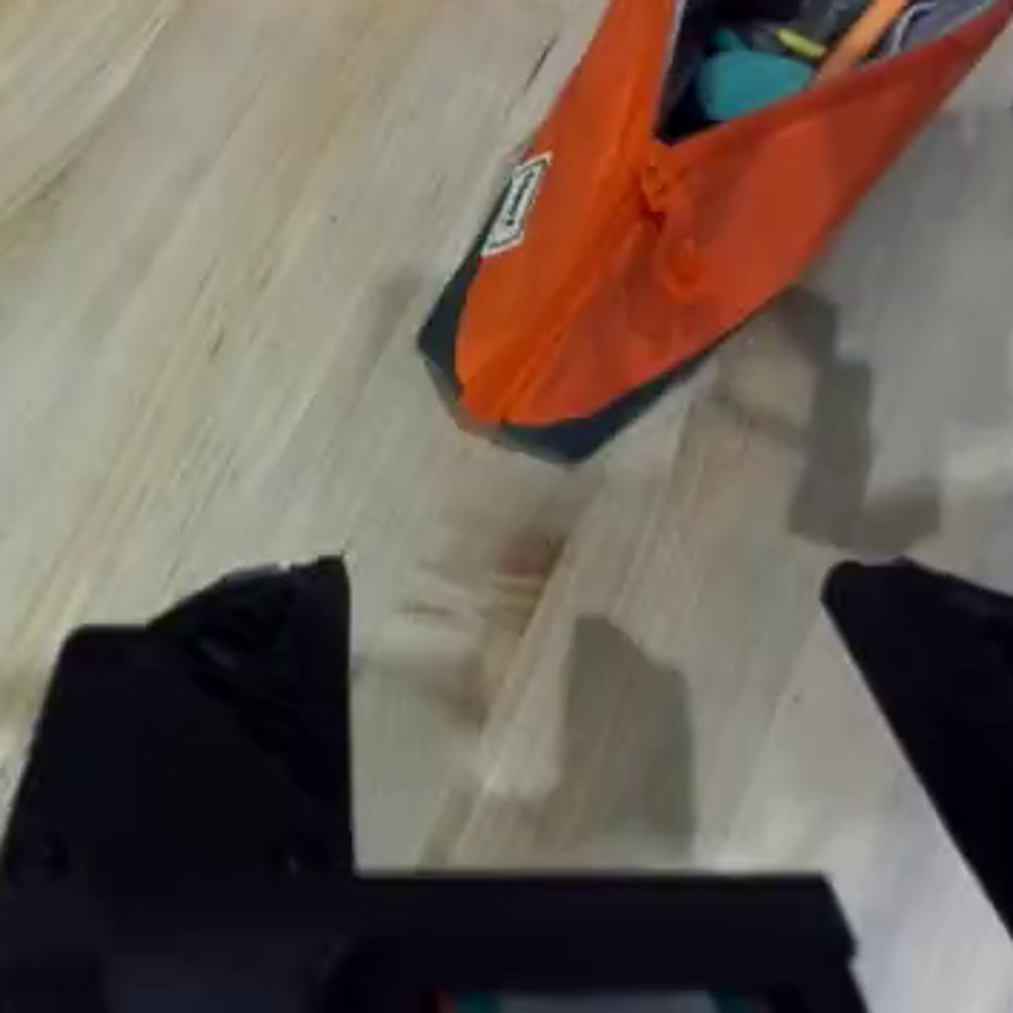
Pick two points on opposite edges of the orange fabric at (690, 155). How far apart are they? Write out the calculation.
True size ~ 9.8 cm
Edges: (582, 66), (811, 255)
Apparent size = sqrt((811 - 582)**2 + (255 - 66)**2) = 297 px
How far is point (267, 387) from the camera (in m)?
0.380
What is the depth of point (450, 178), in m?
0.403
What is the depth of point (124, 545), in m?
0.364
